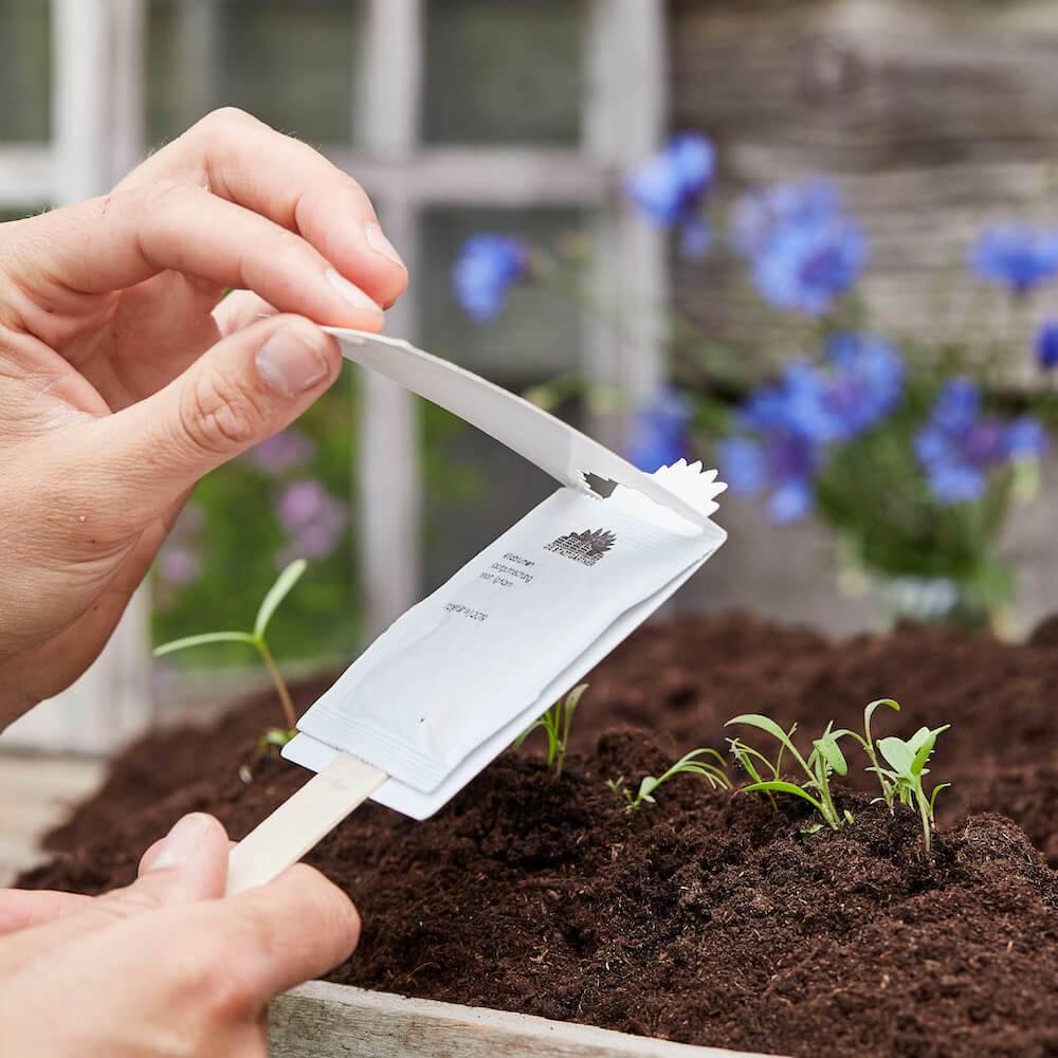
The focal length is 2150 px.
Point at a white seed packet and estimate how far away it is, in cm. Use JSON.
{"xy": [508, 612], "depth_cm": 40.7}
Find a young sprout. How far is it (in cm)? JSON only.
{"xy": [258, 645], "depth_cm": 48.2}
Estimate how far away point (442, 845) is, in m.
0.437
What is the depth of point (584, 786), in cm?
44.0
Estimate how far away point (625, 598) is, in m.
0.396
